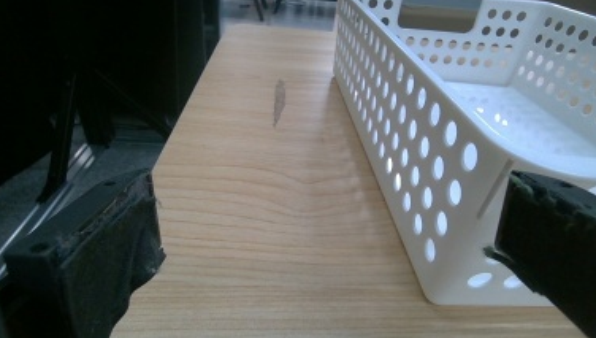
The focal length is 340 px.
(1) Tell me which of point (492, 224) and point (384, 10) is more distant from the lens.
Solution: Point (384, 10)
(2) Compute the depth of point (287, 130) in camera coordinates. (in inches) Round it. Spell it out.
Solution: Ten inches
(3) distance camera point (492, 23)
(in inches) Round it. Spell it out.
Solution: Thirteen inches
